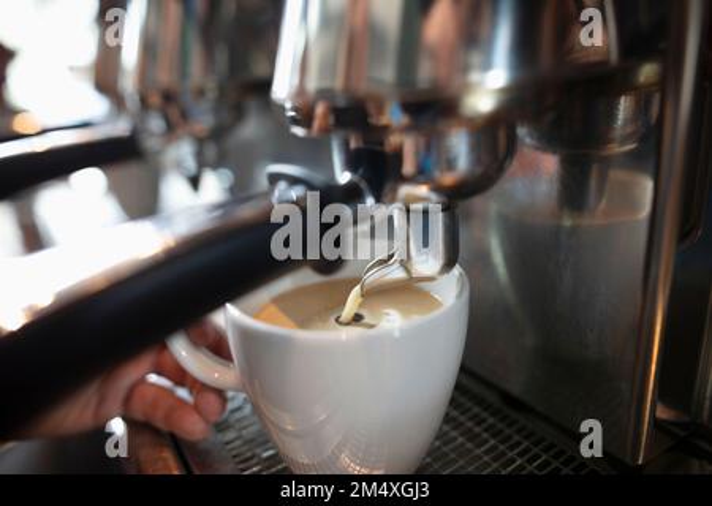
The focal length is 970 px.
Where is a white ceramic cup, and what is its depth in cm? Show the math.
Position in the image: (344, 380)
Opposite edges: (179, 361), (454, 380)
Size in pixels = sqrt((454 - 179)^2 + (380 - 361)^2) = 276 px
Physical size ≈ 9.9 cm
Depth = focal length * physical size / size in pixels = 970 * 9.9 / 276 = 34.8 cm
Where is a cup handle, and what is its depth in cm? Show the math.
Position in the image: (204, 364)
Opposite edges: (168, 339), (242, 389)
Size in pixels = sqrt((242 - 168)^2 + (389 - 339)^2) = 89 px
Physical size ≈ 3.5 cm
Depth = focal length * physical size / size in pixels = 970 * 3.5 / 89 = 38.1 cm
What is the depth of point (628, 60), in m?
0.292
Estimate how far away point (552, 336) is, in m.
0.380
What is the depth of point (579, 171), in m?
0.347
